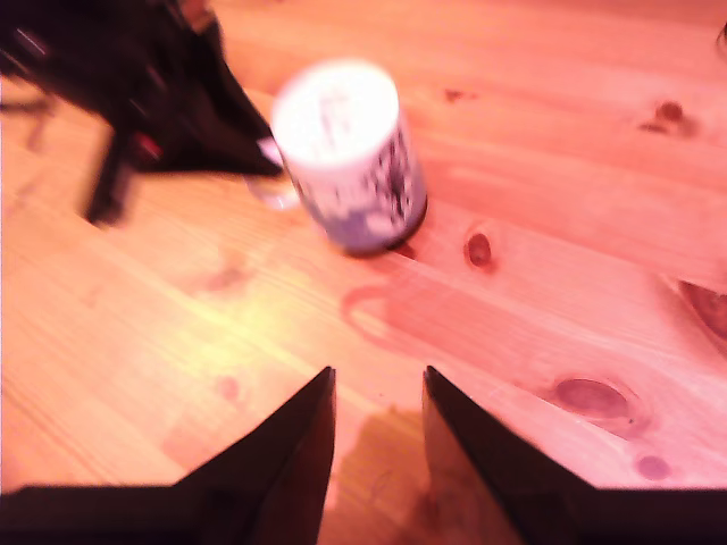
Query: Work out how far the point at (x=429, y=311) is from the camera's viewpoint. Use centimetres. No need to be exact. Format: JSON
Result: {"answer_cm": 32}
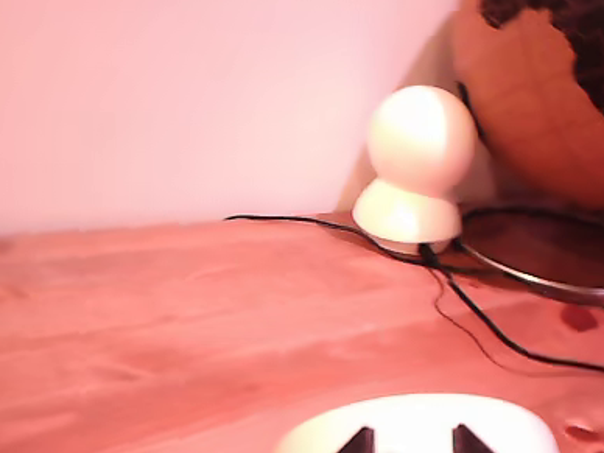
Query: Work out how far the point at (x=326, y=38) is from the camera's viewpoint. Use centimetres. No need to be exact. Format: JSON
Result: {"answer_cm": 51}
